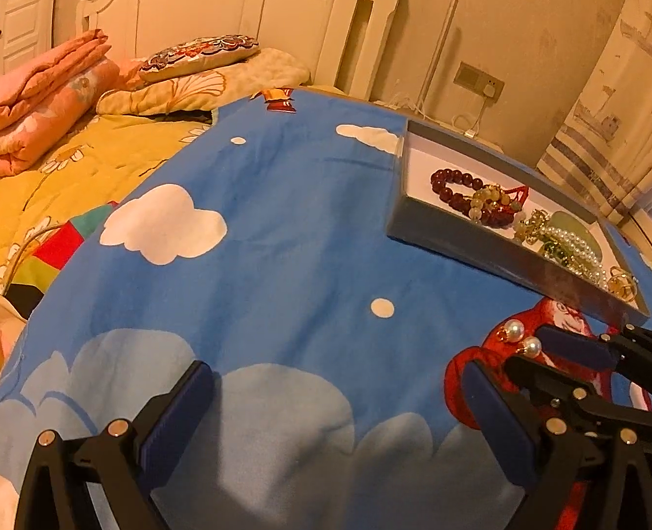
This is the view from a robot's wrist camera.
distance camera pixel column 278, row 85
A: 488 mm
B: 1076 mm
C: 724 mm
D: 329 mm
C
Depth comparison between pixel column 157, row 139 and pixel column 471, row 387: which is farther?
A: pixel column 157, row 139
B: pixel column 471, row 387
A
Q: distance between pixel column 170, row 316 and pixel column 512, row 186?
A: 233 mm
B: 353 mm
B
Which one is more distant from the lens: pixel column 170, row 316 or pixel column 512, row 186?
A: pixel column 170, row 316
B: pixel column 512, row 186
B
